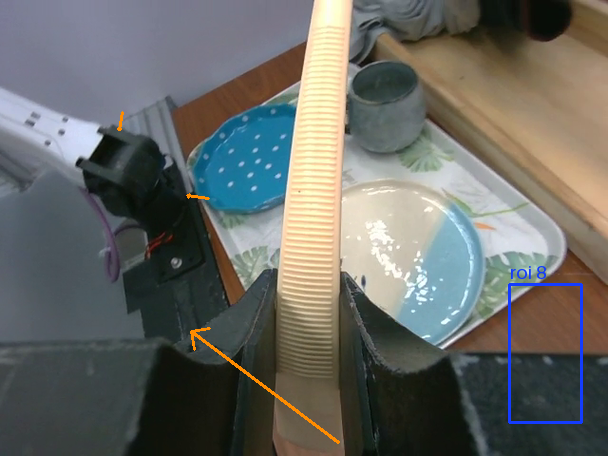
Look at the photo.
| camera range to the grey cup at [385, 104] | 41 cm |
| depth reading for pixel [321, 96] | 12 cm |
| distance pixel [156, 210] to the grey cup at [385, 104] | 31 cm |
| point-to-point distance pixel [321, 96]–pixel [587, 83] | 51 cm |
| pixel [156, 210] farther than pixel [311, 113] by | 36 cm |
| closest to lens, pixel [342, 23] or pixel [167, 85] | pixel [342, 23] |
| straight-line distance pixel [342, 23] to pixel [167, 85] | 67 cm |
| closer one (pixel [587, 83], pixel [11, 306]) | pixel [587, 83] |
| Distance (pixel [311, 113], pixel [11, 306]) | 62 cm |
